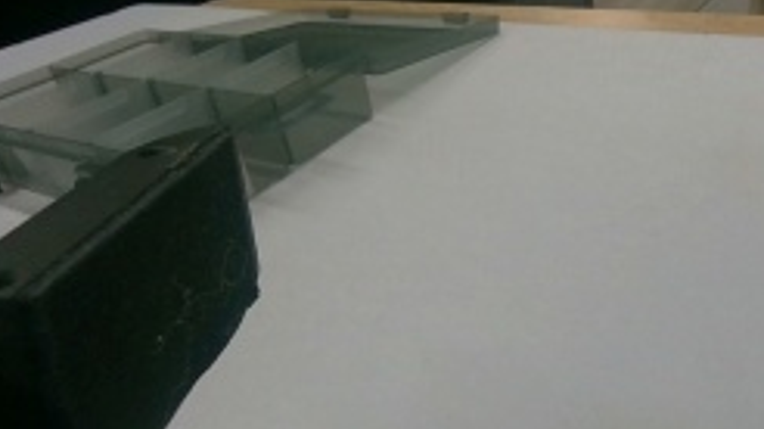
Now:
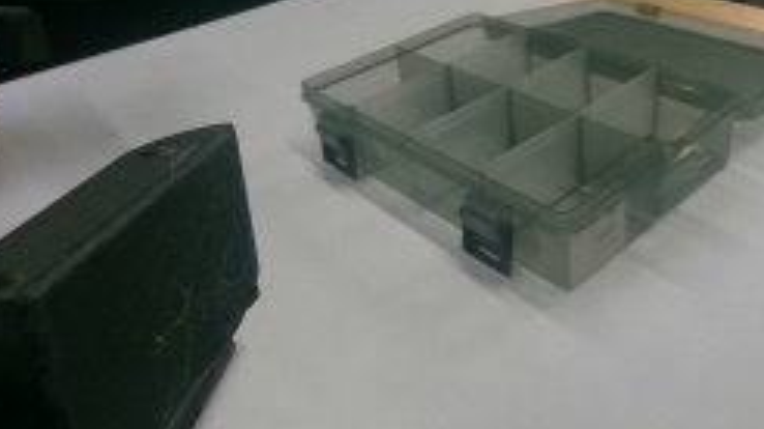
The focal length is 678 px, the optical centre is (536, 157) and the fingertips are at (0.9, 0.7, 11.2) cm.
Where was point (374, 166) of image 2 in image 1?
[20, 177]
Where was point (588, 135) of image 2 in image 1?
[221, 105]
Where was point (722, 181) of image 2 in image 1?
[365, 131]
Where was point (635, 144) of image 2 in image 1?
[257, 101]
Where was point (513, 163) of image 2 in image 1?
[134, 133]
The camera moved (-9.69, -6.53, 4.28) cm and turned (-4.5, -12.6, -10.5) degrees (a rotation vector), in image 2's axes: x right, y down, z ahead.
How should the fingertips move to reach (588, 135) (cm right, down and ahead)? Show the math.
Match in image 1: (221, 105)
Lens distortion: small
Corrected for the turn = (221, 105) rotated by (4.5, 12.6, 10.5) degrees = (403, 16)
Parallax in x = 403 − 588 = -185 px
Pixels from centre = 403 − 536 = -133 px
Depth = (focal length × move right − pixels from centre × move ahead) ÷ parallax = (678 × (-9.69) − (-133) × 4.28) ÷ (-185) = (-6569.82 − (-569.24)) ÷ (-185) = -6000.58 ÷ (-185) = 32.4 cm
Right of the camera = (x − centre x) × depth ÷ focal length = (588 − 536) × 32.4 ÷ 678 = 2.5 cm
Down from the camera = (y − centre y) × depth ÷ focal length = (135 − 157) × 32.4 ÷ 678 = -1.1 cm
From the fingertips = (right, down, depth) − fingertips = (2.5, -1.1, 32.4) − (0.9, 0.7, 11.2) = (1.6, -1.8, 21.2) cm
If I closed now, would that point be between the fingertips? no
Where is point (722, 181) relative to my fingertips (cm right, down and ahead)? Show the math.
Match in image 1: (365, 131)
Lens distortion: small
Corrected for the turn = (365, 131) rotated by (4.5, 12.6, 10.5) degrees = (528, 62)
Parallax in x = 528 − 722 = -194 px
Pixels from centre = 528 − 536 = -8 px
Depth = (focal length × move right − pixels from centre × move ahead) ÷ parallax = (678 × (-9.69) − (-8) × 4.28) ÷ (-194) = (-6569.82 − (-34.24)) ÷ (-194) = -6535.58 ÷ (-194) = 33.7 cm
Right of the camera = (x − centre x) × depth ÷ focal length = (722 − 536) × 33.7 ÷ 678 = 9.2 cm
Down from the camera = (y − centre y) × depth ÷ focal length = (181 − 157) × 33.7 ÷ 678 = 1.2 cm
From the fingertips = (right, down, depth) − fingertips = (9.2, 1.2, 33.7) − (0.9, 0.7, 11.2) = (8.3, 0.5, 22.5) cm
If I closed now, would that point be between the fingertips? no
